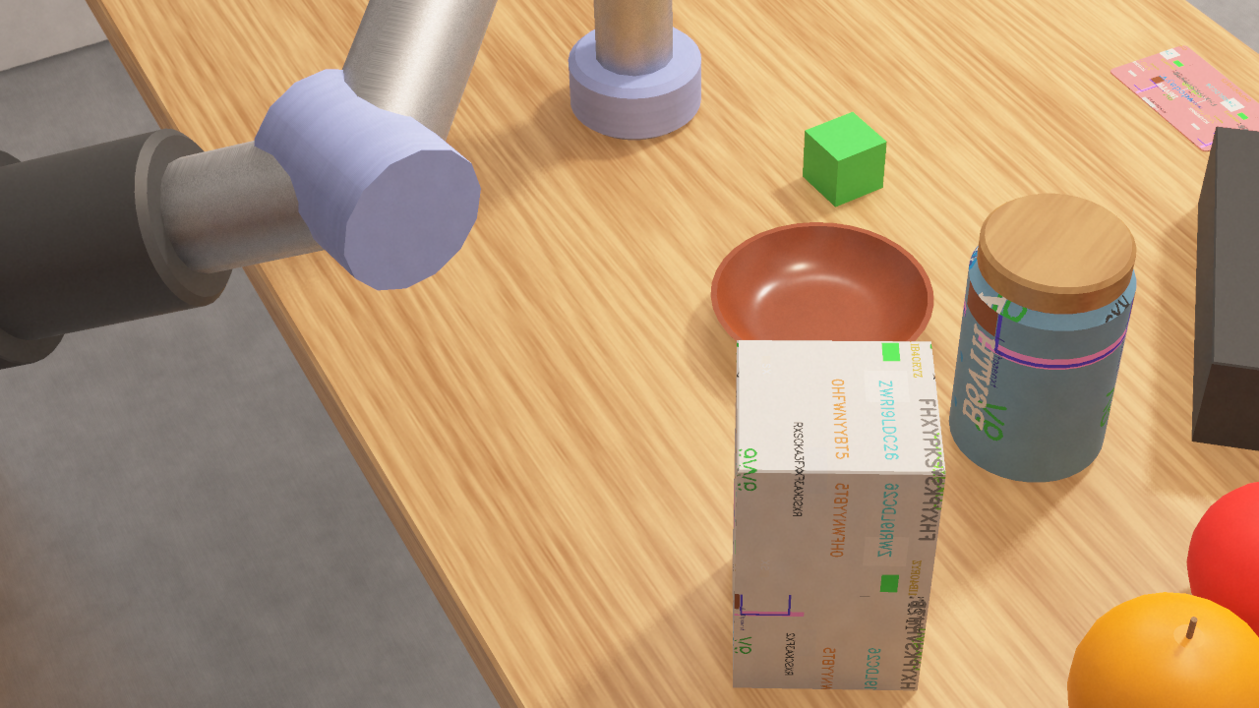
depth of the jar seen at (1042, 336): 79.4 cm
depth of the card seen at (1189, 94): 106.9 cm
depth of pixel (982, 56): 110.2 cm
depth of the box seen at (834, 512): 70.7 cm
depth of the bowl seen at (821, 286): 95.6 cm
